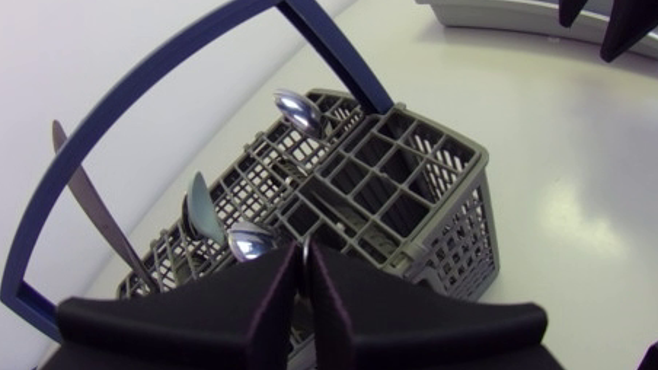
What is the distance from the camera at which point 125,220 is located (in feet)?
1.764

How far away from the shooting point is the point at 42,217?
0.098m

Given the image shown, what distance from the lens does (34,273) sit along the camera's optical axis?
430 mm

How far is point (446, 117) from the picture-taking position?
316mm

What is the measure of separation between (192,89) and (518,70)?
525mm

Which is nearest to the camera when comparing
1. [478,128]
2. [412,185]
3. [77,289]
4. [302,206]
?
[412,185]

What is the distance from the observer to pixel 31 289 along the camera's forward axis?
0.111m

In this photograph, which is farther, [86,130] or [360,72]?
[360,72]

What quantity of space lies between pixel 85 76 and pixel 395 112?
1.738ft

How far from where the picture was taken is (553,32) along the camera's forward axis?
0.286 meters

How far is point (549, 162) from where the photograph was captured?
224 mm

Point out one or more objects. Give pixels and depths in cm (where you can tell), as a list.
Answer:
- slim knife [92,210]: 14.6 cm
- grey plastic lattice basket [419,187]
- round-bowled spoon [296,112]: 17.6 cm

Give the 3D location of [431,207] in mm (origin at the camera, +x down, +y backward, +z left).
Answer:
(9, -121, -39)

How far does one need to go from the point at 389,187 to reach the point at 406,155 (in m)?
0.019

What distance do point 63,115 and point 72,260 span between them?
27.5cm

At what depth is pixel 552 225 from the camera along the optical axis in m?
0.197

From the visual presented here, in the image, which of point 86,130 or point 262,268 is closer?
point 262,268

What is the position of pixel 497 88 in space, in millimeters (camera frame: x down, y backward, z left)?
(-98, -301, -176)
